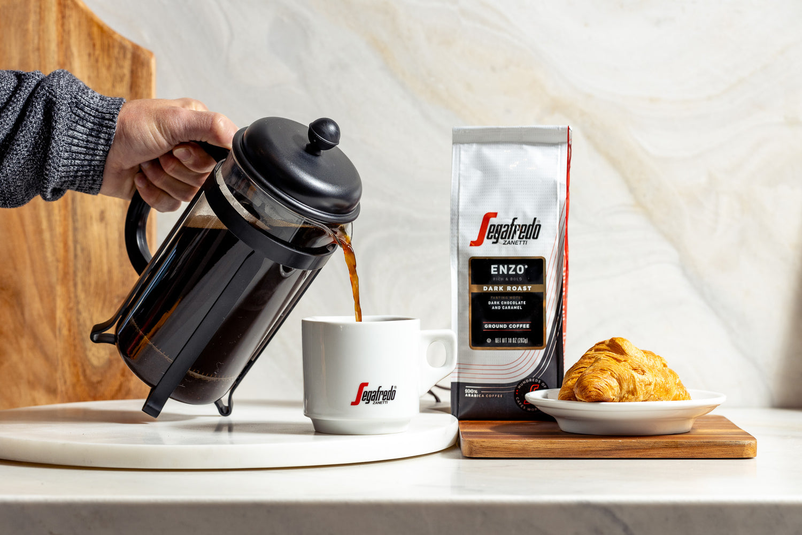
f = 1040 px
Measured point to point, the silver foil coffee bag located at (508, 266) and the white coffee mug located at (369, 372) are 178 mm apart.
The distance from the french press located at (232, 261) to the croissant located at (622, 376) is 286 mm.
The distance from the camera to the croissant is 729 mm.
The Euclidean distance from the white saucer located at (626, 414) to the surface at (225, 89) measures 528 mm.
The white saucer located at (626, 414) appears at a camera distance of 705 mm.
